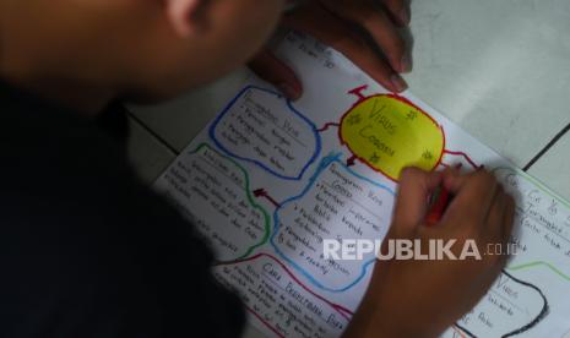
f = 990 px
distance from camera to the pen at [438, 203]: 29 inches
